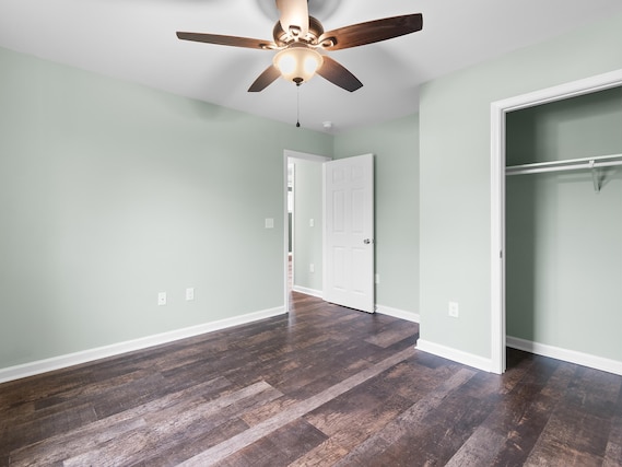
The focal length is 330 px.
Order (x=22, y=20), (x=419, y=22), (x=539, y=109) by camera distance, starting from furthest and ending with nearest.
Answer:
(x=539, y=109) > (x=22, y=20) > (x=419, y=22)

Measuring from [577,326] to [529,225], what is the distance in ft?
2.94

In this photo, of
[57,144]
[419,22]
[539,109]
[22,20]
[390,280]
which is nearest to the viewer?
[419,22]

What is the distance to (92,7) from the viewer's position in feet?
6.09

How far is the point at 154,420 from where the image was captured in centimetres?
190

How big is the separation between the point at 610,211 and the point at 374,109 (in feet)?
7.45

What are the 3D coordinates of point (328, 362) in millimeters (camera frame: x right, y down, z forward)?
(139, 1071, 2729)

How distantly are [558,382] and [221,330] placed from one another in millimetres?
2919

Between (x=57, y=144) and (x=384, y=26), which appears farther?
(x=57, y=144)

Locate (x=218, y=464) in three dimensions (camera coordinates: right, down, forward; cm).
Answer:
(-45, 111, 156)

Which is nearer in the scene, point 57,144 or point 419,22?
point 419,22

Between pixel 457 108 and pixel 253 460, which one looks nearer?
pixel 253 460

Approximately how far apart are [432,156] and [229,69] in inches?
74.6

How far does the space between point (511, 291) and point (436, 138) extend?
158 cm

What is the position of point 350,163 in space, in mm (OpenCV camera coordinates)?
(515, -933, 4388)

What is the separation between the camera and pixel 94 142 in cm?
268

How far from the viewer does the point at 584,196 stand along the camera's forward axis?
2747 mm

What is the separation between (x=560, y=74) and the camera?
2.30m

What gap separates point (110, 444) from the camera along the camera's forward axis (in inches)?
66.0

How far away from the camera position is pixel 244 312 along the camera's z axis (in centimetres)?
374

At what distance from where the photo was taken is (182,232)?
322 centimetres

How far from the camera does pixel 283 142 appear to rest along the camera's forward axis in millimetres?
4097

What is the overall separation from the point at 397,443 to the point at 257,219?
2.71 metres
